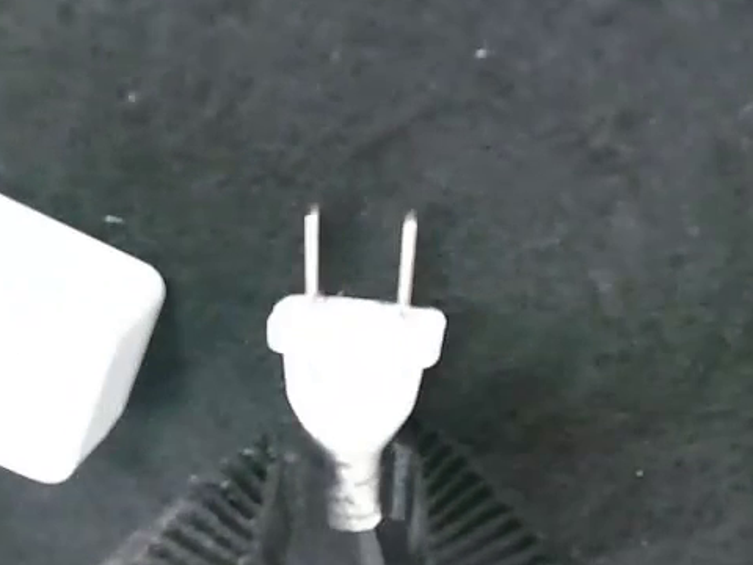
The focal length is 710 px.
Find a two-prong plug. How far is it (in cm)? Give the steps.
Position in the image: (353, 346)
Opposite edges: (267, 333), (419, 388)
Span in the image = √((419 − 267)² + (388 − 333)²) = 162 px
Physical span ≈ 2.3 cm
Distance from the camera = focal length × physical span ÷ span in the image = 710 × 2.3 ÷ 162 = 10.1 cm
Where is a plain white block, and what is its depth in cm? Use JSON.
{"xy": [0, 355], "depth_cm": 9.0}
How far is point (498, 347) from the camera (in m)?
0.11
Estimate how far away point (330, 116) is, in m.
0.09
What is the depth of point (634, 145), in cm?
9.2
